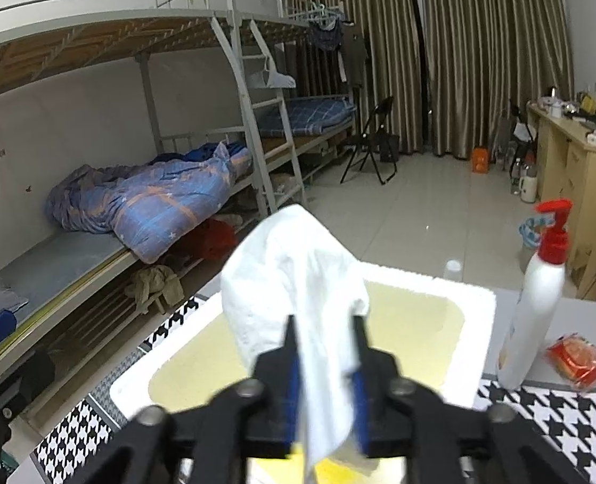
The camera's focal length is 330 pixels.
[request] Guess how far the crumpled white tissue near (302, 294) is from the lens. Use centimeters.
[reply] roughly 12.2 cm
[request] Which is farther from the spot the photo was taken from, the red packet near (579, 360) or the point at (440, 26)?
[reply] the point at (440, 26)
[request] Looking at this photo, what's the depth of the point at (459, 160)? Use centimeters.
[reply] roughly 320.4 cm
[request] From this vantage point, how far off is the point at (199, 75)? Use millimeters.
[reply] roughly 2633 mm
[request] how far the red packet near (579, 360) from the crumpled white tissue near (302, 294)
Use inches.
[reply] roughly 13.3 in
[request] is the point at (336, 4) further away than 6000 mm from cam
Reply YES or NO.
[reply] NO
